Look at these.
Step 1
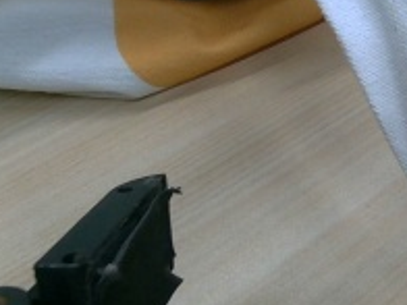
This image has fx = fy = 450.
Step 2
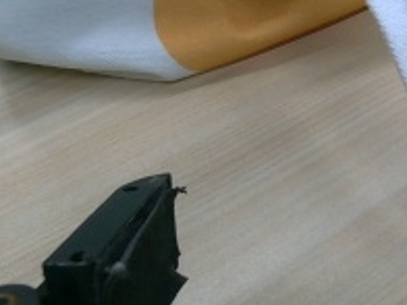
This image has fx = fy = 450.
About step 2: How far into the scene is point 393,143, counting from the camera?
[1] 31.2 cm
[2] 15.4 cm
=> [2] 15.4 cm
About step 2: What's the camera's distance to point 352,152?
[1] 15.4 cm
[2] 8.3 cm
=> [1] 15.4 cm
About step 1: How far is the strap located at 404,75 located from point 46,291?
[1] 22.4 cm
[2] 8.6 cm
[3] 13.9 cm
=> [2] 8.6 cm
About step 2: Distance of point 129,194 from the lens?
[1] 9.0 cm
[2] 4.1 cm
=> [1] 9.0 cm
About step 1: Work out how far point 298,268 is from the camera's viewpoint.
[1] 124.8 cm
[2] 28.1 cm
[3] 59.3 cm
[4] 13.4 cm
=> [4] 13.4 cm
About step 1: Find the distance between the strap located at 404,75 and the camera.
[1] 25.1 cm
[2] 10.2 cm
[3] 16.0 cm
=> [2] 10.2 cm
